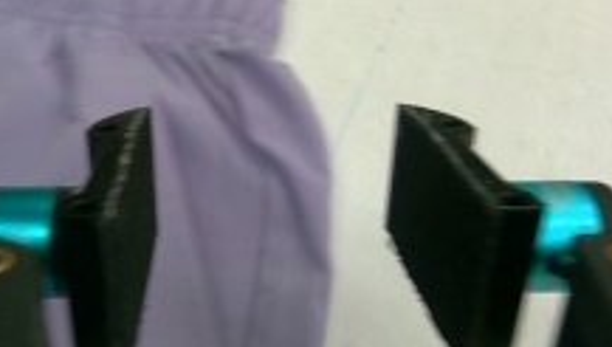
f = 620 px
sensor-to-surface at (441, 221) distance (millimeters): 98
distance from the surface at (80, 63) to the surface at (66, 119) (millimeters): 20
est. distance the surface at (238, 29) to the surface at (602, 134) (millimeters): 115
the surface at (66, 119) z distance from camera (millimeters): 183
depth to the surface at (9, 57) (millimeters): 191
